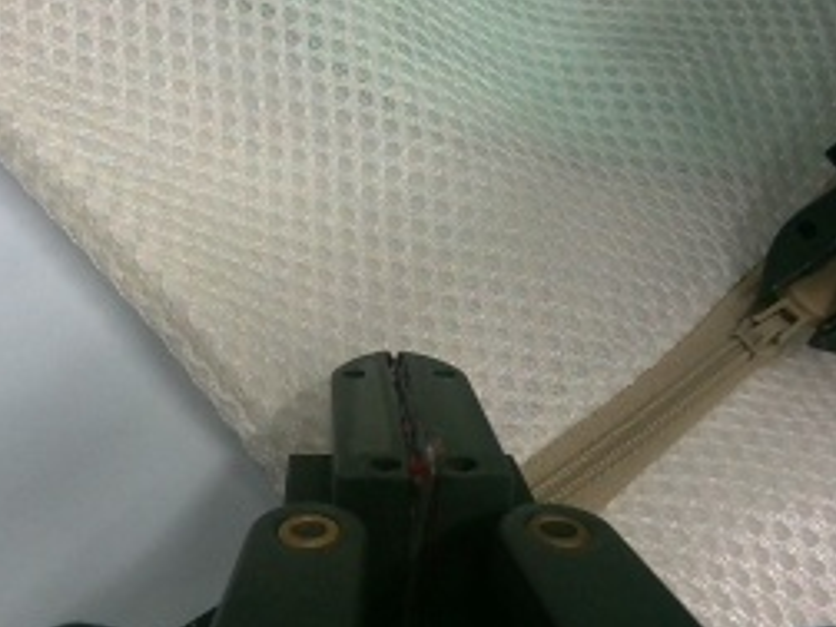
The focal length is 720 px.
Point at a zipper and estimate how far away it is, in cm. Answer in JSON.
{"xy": [618, 436], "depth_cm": 10.7}
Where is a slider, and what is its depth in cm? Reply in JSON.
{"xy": [781, 323], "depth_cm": 12.9}
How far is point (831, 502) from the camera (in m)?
0.12
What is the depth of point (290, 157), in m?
0.13
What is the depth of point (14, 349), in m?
0.11
